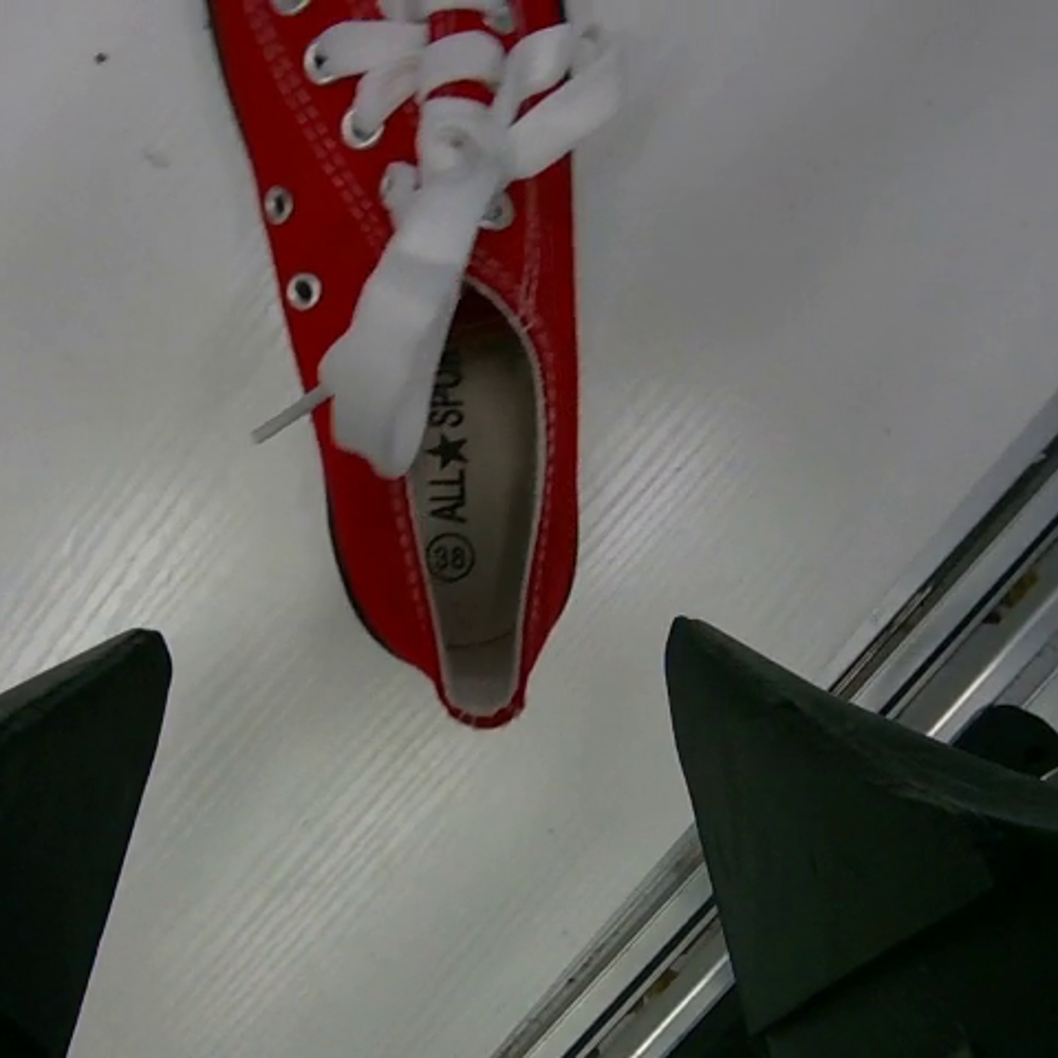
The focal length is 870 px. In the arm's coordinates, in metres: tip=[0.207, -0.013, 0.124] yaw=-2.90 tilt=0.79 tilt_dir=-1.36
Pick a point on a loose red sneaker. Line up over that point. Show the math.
Loose red sneaker: pixel (437, 331)
Where the gripper would land: (416, 607)
Gap right in the picture ~ 0.005 m
Gap up in the picture ~ 0.050 m
Picture right, in the arm's axes = (cos(yaw), sin(yaw)) = (cos(-2.90), sin(-2.90)) = (-0.971, -0.239)
Picture up, in the arm's axes = (-sin(yaw), cos(yaw)) = (0.239, -0.971)
Move = gap right * picture right + gap up * picture up = 0.005 * (-0.971, -0.239) + 0.050 * (0.239, -0.971) = (0.007, -0.050) m
Goal = tip + move = (0.207, -0.013) + (0.007, -0.050) = (0.214, -0.063) m
Distance to move = sqrt(0.007**2 + (-0.050)**2) = 0.050 m
Lined up to begin with (within 0.02 m)? 0.050 >= 0.02, so no
